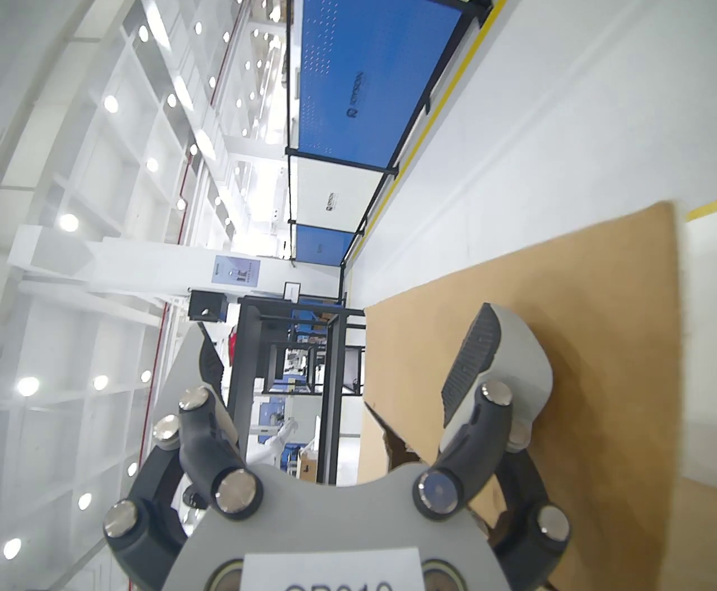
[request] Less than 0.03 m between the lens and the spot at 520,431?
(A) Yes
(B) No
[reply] B
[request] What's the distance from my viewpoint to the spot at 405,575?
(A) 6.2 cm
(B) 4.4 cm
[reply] B
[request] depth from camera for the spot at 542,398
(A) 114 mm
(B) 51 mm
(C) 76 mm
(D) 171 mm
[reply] C
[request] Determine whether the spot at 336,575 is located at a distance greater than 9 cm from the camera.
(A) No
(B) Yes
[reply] A
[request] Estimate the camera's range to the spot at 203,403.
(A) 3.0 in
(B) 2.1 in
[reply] A
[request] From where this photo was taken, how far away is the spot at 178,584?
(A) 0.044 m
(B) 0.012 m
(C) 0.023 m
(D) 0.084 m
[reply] A
